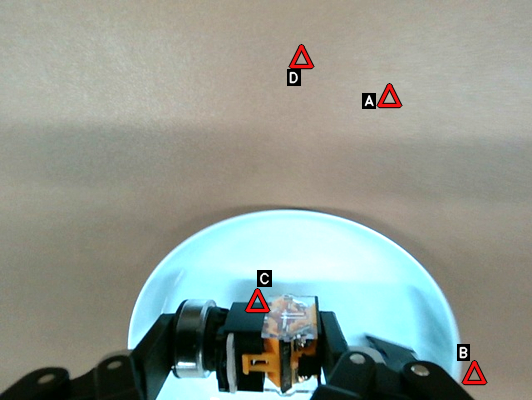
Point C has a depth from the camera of 19.1cm.
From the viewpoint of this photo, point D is 15.8cm away.
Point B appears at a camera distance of 19.5cm.
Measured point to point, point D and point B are 21.0cm apart.
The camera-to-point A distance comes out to 16.0cm.
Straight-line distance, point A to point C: 13.4cm.
